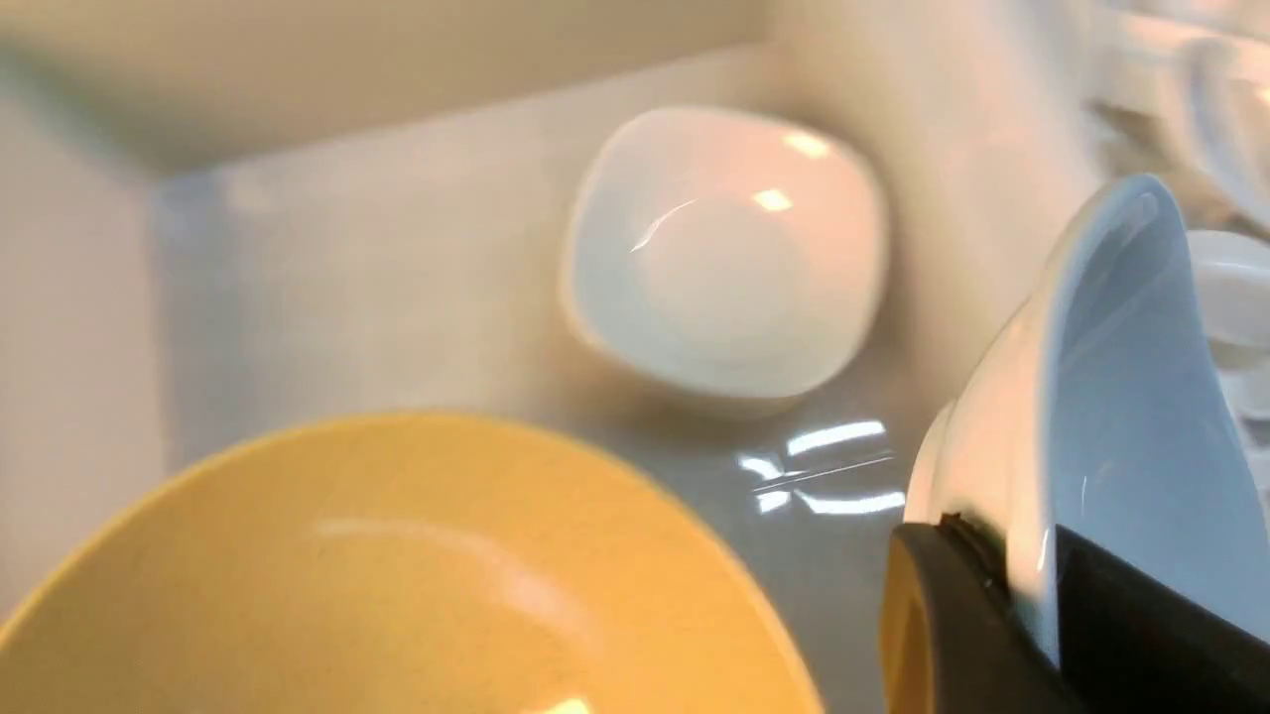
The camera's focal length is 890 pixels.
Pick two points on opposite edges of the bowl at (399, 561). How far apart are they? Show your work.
Actual span ≈ 19.3 cm
Opposite edges: (68, 563), (738, 563)
Span in pixels = 738 − 68 = 670 px
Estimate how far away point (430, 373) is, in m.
0.422
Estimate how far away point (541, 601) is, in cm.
30.2
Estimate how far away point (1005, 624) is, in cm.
9.4
